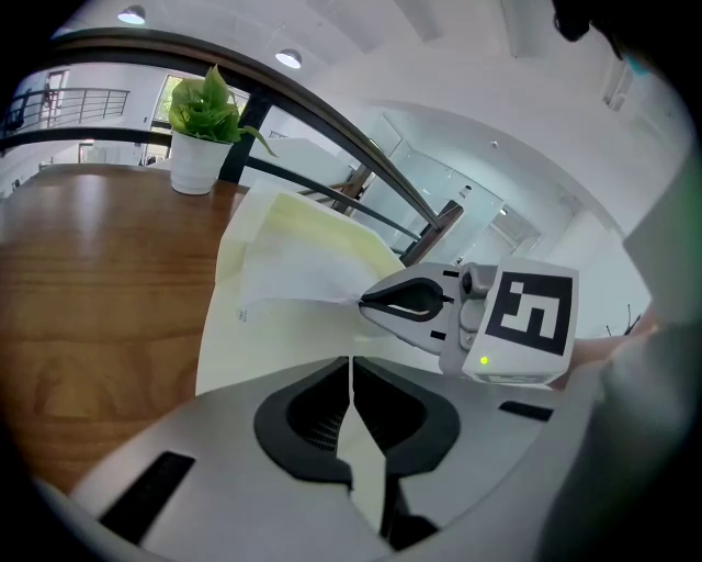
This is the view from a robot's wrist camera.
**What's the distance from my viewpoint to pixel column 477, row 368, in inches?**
3.3in, roughly.

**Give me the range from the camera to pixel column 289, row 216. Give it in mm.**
It's about 311mm away.

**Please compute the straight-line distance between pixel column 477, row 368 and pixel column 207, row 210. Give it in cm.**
Straight line: 37.4cm.

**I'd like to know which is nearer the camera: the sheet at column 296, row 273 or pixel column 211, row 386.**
That's pixel column 211, row 386.

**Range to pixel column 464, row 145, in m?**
Pixel column 464, row 145 sits about 2.235m away.

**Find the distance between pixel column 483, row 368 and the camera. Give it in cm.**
Estimated at 8.1cm.

